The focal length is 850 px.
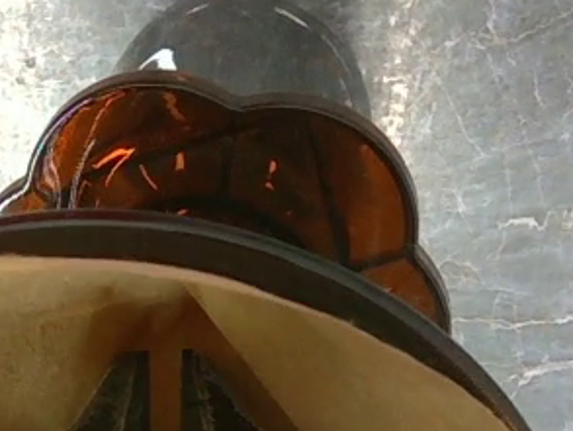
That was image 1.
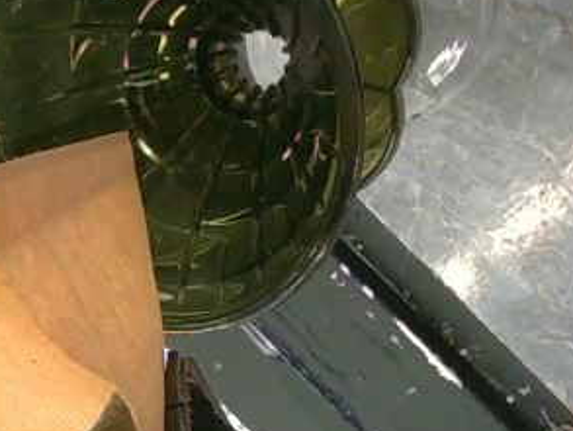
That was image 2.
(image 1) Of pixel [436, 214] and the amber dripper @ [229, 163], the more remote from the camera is pixel [436, 214].
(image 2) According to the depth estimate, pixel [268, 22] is 247 millimetres from the camera.
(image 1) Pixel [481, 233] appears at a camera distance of 309 millimetres.
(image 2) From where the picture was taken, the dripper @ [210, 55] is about 263 millimetres away.
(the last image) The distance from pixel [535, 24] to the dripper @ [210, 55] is 154 millimetres.
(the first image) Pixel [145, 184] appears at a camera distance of 157 millimetres.
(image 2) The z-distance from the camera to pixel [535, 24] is 354 millimetres.
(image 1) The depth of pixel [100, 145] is 156 millimetres.
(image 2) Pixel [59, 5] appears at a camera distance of 216 millimetres.
